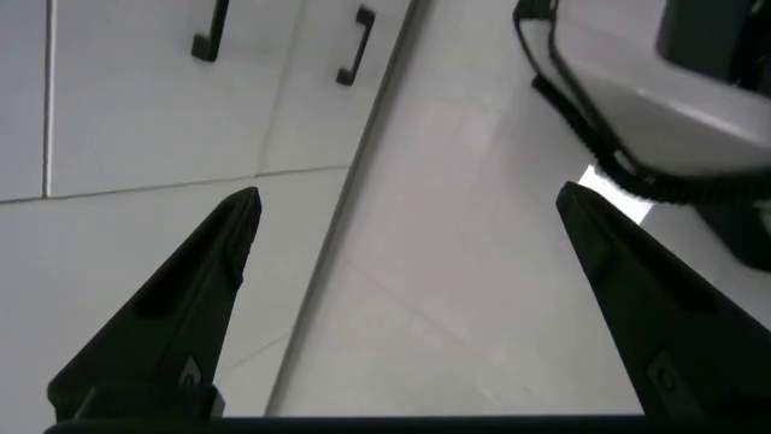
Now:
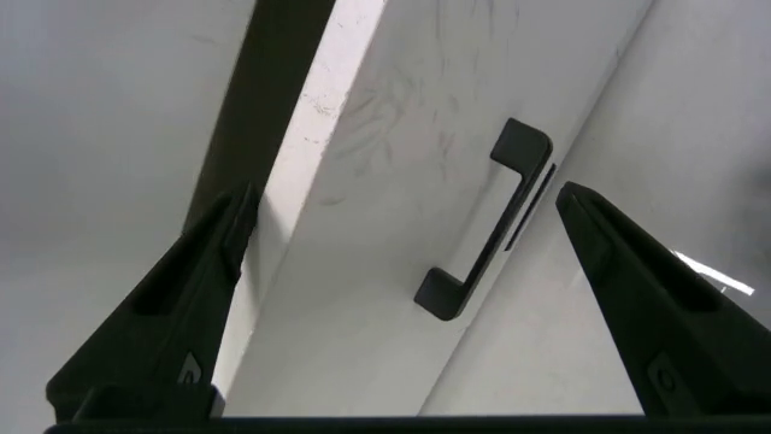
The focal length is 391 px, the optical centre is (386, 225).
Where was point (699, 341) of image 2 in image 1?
on the gripper
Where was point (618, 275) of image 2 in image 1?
on the gripper
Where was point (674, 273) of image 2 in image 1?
on the gripper
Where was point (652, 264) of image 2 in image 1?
on the gripper
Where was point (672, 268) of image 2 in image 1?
on the gripper
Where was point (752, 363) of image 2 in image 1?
on the gripper
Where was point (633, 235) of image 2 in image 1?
on the gripper
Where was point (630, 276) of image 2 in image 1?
on the gripper
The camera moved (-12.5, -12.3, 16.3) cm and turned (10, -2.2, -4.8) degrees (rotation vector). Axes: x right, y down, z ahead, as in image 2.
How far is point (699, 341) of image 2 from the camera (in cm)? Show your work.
Same point in image 1: it moves with the camera, so can't triangulate
Depth by eye ≈ 7.3 cm
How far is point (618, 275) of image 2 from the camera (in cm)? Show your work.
Same point in image 1: it moves with the camera, so can't triangulate
Depth by eye ≈ 9.7 cm
